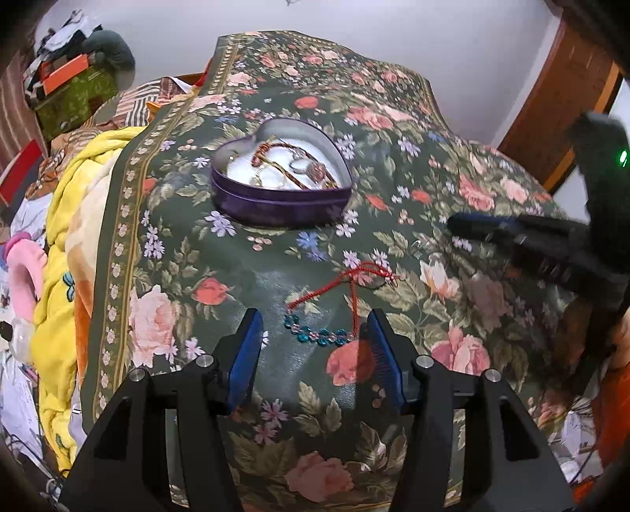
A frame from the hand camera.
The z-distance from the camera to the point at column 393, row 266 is 16.5 cm.
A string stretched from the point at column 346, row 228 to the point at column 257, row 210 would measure 6.6 cm.
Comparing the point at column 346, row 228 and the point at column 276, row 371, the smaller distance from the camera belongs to the point at column 276, row 371.
